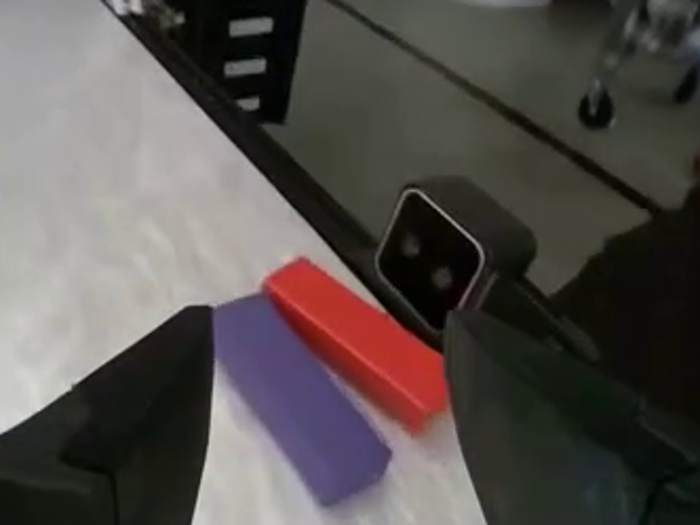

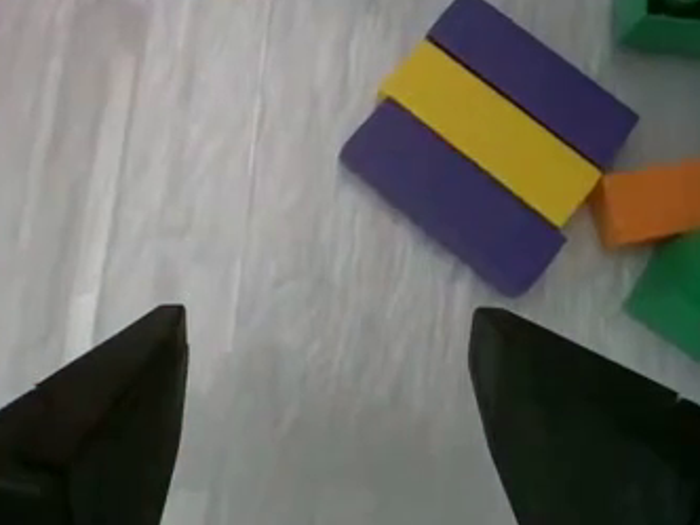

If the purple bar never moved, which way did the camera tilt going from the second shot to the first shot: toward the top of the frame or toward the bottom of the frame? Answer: Toward the top of the frame
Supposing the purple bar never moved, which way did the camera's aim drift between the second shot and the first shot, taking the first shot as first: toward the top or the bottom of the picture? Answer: The bottom
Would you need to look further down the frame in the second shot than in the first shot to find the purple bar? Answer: No
